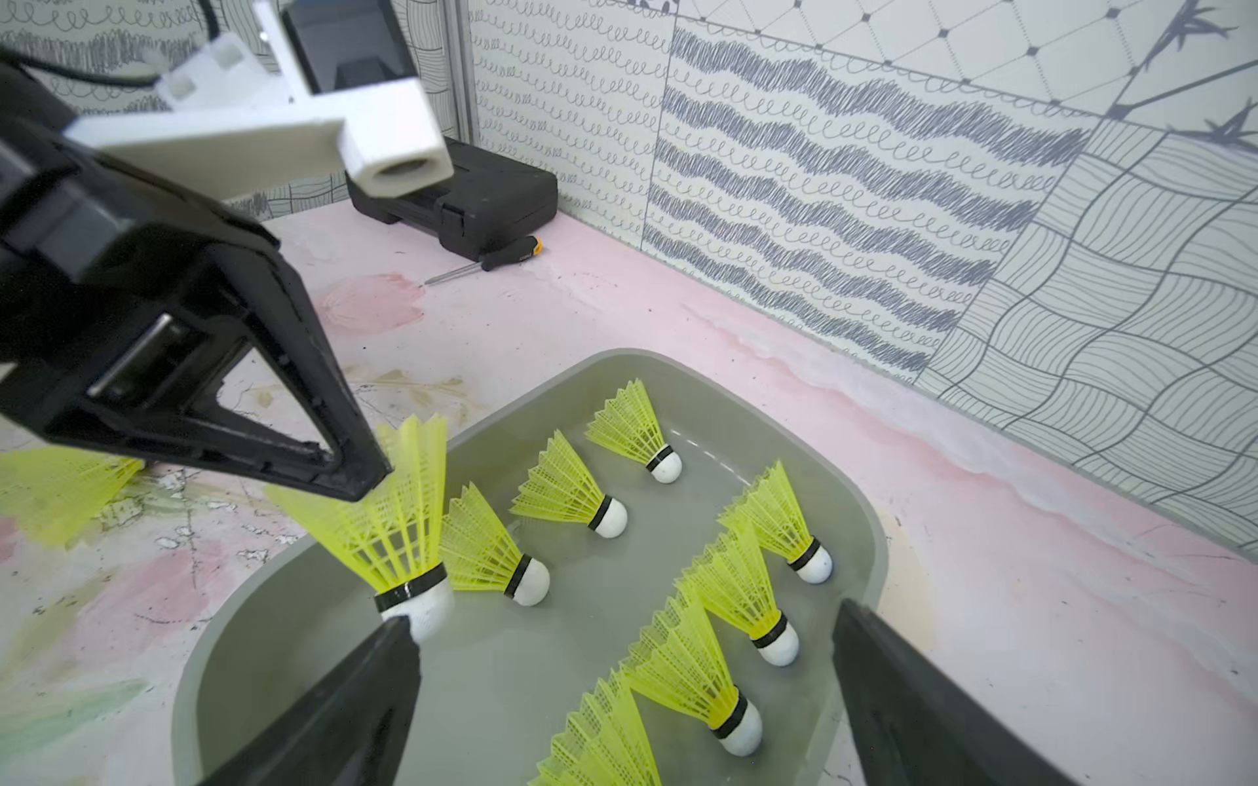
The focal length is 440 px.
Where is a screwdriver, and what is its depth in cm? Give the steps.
Location: (521, 249)
Endpoints: (446, 280), (540, 242)
Apparent span = √((540 − 446)² + (280 − 242)²) = 101 px
Real span ≈ 12.9 cm
Depth = focal length × real span / apparent span = 440 × 12.9 / 101 = 56.2 cm
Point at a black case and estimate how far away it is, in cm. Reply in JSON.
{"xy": [491, 205], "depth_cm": 55.3}
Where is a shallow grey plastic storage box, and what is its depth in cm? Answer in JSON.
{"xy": [513, 661], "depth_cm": 26.4}
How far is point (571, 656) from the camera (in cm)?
27.0
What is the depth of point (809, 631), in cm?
29.1
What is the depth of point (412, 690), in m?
0.094
